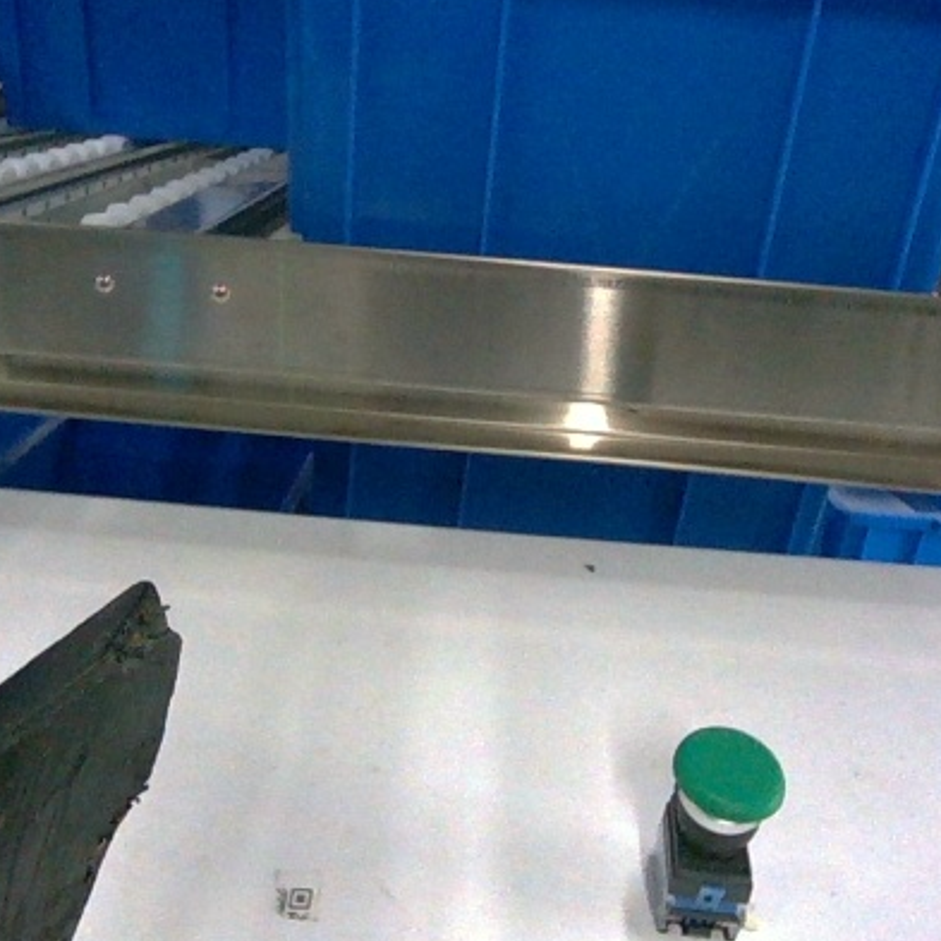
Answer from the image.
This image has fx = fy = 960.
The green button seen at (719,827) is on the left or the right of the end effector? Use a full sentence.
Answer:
From the hand's current position, the green button seen at (719,827) is to the right.
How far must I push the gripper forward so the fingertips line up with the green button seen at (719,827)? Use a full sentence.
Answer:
The remaining forward travel before the fingers are even with the green button seen at (719,827) is 12.8 cm.
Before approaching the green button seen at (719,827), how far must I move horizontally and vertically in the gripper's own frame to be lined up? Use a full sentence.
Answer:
The sideways and vertical offset from the gripper's axis to the green button seen at (719,827) is 6.6 cm right and 21.0 cm down.
